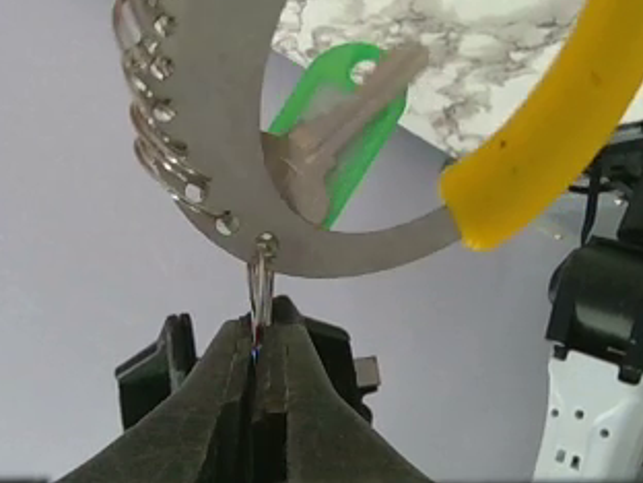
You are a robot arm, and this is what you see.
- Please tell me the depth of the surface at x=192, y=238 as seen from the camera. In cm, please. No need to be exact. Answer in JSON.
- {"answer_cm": 73}
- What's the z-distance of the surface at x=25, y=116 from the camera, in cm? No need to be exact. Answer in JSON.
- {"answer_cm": 69}
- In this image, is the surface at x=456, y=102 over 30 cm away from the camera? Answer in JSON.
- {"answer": true}
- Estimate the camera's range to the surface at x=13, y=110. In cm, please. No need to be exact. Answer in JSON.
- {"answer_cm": 69}
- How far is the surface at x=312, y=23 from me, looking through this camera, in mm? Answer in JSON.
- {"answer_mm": 622}
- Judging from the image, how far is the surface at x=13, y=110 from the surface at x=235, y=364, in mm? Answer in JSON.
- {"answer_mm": 634}
